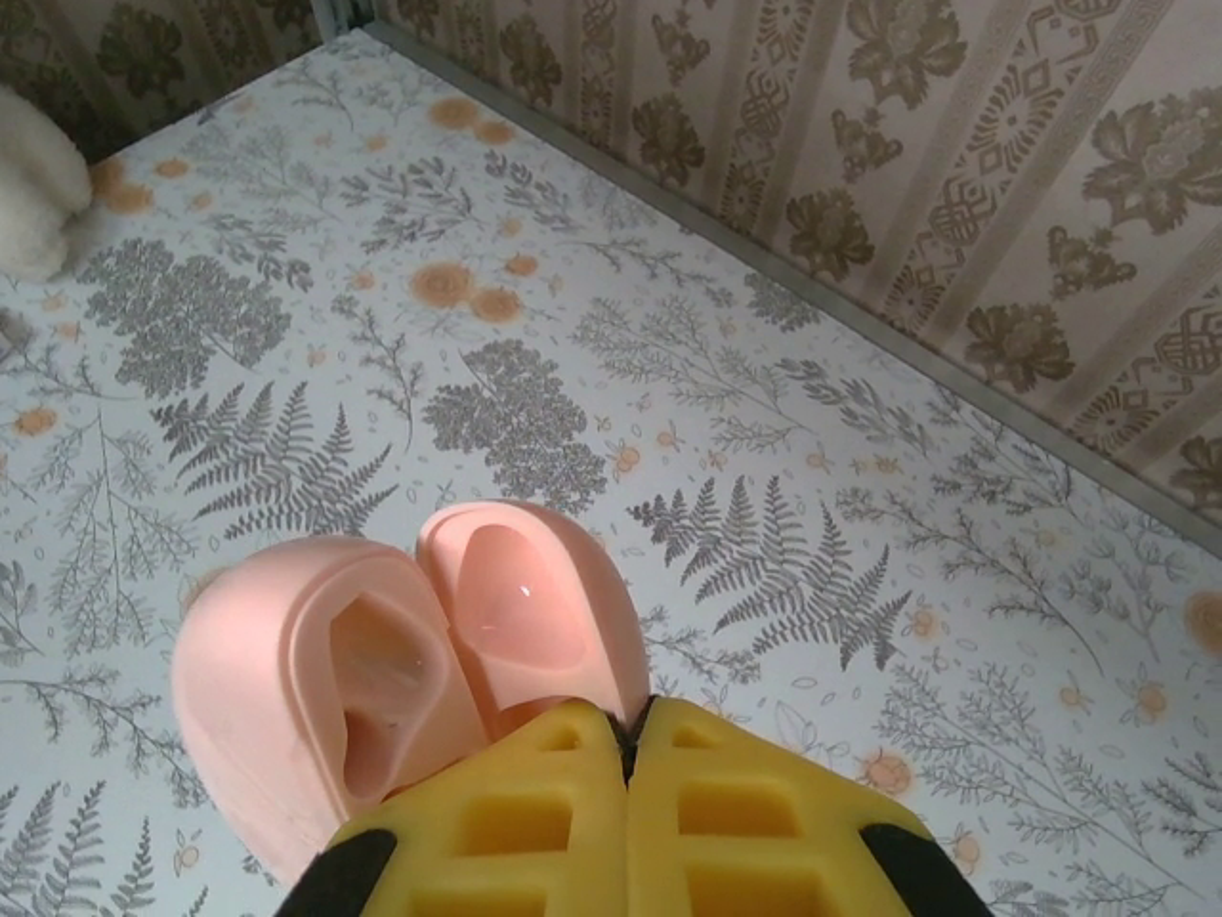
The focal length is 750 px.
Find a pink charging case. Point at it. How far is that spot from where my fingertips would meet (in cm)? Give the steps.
Where the fingertips would meet: pixel (626, 742), depth ≈ 9.3 cm
Pink charging case: pixel (346, 667), depth ≈ 7.7 cm
Ahead = object depth - fingertip depth = 7.7 - 9.3 = -1.6 cm
Right of the fingertips ≈ -2.9 cm
Down from the fingertips ≈ -1.4 cm
Straight-line distance = √(ahead² + right² + down²) = √((-1.6)² + (-2.9)² + (-1.4)²) = 3.6 cm
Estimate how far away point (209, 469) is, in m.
0.421
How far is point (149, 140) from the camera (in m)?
0.560
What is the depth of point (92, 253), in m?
0.499
